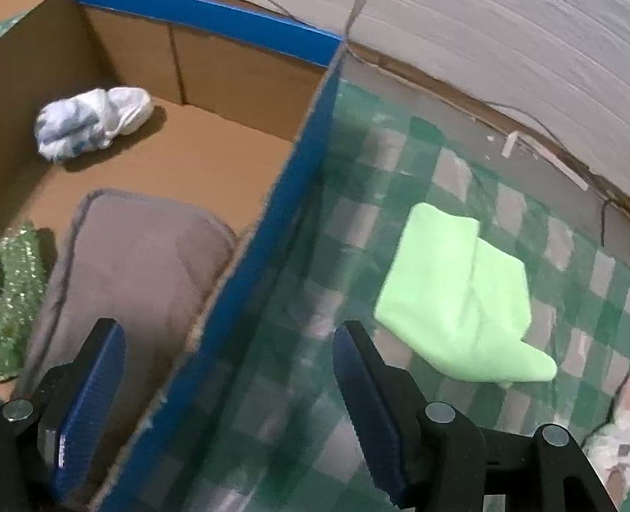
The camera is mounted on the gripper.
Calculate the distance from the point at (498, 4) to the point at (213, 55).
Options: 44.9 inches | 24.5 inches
24.5 inches
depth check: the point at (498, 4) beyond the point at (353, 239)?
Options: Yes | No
Yes
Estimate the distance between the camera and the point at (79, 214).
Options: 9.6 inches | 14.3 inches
9.6 inches
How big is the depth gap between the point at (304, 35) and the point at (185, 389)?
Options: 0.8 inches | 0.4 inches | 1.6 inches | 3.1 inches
1.6 inches
